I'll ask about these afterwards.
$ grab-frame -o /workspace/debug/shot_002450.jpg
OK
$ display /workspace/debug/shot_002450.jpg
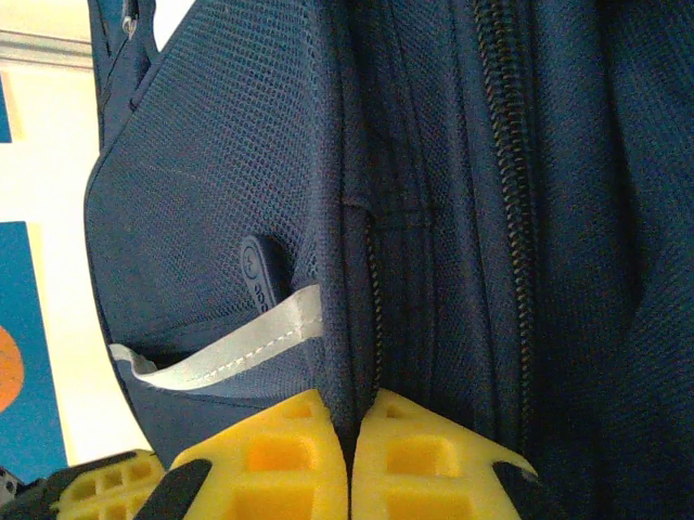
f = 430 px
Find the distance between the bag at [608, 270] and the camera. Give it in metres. ~0.085 m
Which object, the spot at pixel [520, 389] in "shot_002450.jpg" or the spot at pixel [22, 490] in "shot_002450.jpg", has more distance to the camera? the spot at pixel [22, 490] in "shot_002450.jpg"
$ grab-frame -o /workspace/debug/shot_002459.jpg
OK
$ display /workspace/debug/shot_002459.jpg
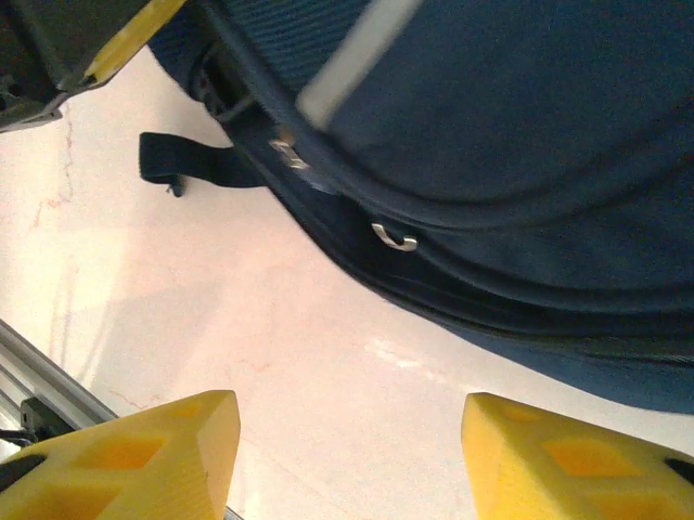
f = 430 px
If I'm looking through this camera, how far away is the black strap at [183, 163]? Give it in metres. ~0.226 m
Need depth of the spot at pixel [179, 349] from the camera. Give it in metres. ~0.276 m
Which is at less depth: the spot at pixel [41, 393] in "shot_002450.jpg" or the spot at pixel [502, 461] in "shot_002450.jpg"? the spot at pixel [502, 461] in "shot_002450.jpg"
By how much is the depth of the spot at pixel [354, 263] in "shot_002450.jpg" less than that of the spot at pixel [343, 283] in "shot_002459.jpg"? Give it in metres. 0.117 m
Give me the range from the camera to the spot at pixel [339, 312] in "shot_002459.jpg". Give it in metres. ~0.205 m
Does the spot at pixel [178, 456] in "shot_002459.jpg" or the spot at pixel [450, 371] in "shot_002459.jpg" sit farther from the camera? the spot at pixel [450, 371] in "shot_002459.jpg"
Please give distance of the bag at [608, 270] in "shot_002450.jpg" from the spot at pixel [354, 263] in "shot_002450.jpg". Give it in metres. ~0.051 m
